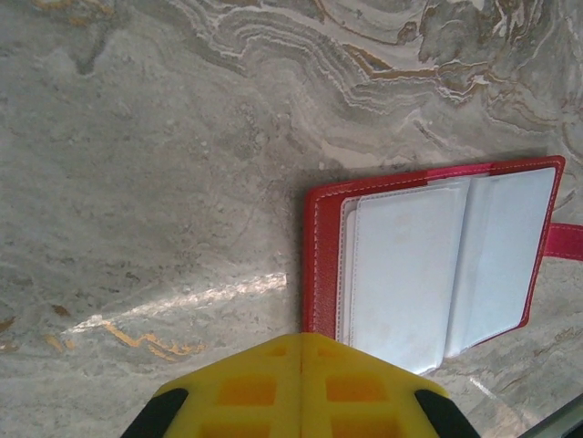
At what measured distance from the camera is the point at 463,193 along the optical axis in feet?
0.51

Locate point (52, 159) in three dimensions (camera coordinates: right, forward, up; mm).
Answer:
(-59, 86, 15)

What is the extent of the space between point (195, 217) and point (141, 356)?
0.154 feet

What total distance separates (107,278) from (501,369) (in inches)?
9.72

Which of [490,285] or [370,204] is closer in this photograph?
[370,204]

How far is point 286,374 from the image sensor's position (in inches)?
2.68

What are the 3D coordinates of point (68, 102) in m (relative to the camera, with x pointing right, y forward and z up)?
(-0.054, 0.084, 0.028)

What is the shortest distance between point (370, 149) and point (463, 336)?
0.12 metres

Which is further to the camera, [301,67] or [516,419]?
[516,419]

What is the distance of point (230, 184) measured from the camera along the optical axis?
0.11m

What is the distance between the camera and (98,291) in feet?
0.33

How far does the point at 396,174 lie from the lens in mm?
136

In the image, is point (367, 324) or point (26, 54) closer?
point (26, 54)

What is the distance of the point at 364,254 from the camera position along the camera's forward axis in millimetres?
135

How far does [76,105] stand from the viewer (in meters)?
0.09

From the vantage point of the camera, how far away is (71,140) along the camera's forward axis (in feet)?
0.28

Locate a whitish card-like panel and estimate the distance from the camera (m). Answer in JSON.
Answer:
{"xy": [401, 265], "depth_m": 0.146}
